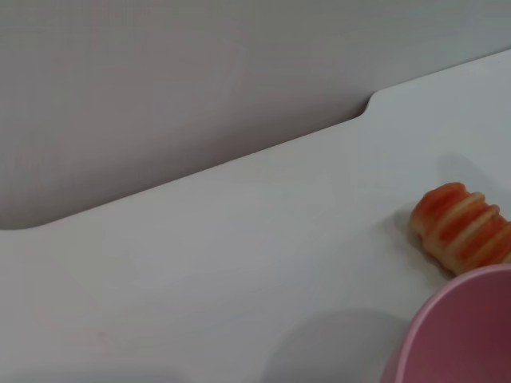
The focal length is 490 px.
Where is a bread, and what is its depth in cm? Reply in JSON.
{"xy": [462, 227], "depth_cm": 32.8}
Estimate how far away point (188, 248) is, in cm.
32.2
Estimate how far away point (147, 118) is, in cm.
34.0
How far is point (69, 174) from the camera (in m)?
0.333
